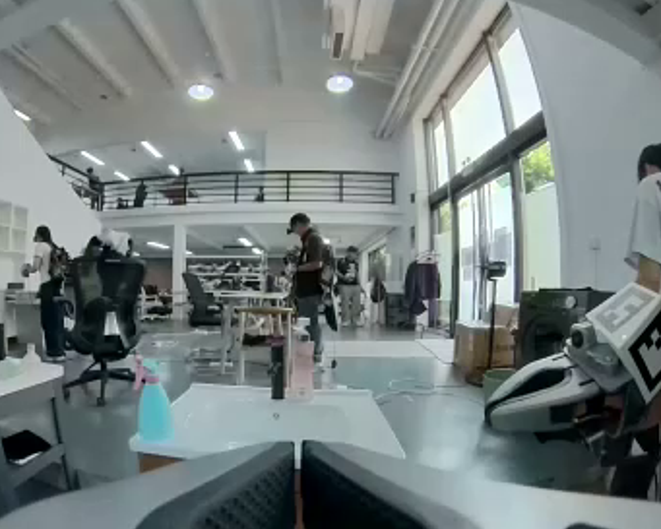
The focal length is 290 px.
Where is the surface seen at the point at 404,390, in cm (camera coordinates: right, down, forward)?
(64.8, 106.5, 235.0)

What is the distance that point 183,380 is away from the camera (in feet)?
7.343

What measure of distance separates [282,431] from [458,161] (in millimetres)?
5690

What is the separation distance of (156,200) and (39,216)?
14.621ft

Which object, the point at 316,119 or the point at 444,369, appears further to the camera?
the point at 316,119

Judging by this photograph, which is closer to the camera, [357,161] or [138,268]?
[138,268]

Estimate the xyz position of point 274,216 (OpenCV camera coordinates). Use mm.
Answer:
(-1318, -1168, 6884)

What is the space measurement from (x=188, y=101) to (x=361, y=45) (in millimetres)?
4789

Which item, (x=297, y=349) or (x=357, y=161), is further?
(x=357, y=161)

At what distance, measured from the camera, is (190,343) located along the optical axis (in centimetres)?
373.2

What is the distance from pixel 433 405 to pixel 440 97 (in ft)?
19.024

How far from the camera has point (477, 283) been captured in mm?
4504

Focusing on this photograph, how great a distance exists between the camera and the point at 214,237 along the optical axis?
7.434 meters

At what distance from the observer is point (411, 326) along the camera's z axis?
21.031ft

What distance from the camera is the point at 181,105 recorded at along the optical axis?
6.984m

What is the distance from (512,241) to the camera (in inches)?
147.03

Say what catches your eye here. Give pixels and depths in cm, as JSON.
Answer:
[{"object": "spray bottle", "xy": [154, 404], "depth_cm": 53.6}]

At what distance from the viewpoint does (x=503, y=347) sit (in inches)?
105.86
